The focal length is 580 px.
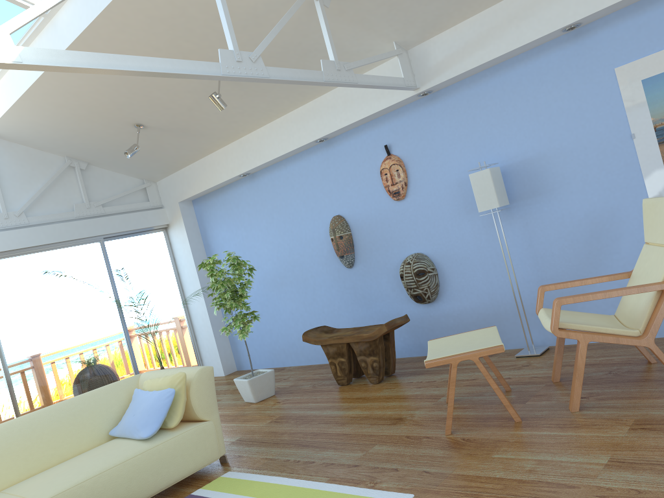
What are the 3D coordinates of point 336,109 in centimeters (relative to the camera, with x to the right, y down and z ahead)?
(4, -125, 519)

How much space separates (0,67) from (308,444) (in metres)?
2.68

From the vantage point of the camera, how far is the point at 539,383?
367 cm

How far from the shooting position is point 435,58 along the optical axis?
4.47 m

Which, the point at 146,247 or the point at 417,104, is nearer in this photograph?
the point at 417,104

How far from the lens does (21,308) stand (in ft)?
19.3

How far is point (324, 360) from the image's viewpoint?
614 centimetres

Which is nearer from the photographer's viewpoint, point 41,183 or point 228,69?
point 228,69

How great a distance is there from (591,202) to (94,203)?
5.24 metres

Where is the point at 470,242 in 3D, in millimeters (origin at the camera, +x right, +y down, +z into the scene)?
(1148, -56, 4769)

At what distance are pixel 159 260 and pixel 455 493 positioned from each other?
5457mm

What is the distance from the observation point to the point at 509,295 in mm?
4621

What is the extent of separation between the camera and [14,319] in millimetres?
5815

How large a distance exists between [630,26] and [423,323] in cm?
282

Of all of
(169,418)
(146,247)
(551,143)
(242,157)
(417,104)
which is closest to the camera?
(169,418)

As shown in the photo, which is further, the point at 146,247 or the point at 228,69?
the point at 146,247

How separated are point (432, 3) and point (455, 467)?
308cm

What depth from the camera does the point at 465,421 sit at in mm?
3357

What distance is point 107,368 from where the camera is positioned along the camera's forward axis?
640cm

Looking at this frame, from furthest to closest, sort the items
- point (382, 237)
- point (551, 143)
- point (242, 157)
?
point (242, 157)
point (382, 237)
point (551, 143)

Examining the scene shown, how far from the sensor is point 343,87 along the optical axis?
5.10 metres

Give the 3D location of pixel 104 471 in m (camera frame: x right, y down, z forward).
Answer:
(-1.23, 1.21, 3.12)

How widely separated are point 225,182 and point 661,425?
4.95 metres
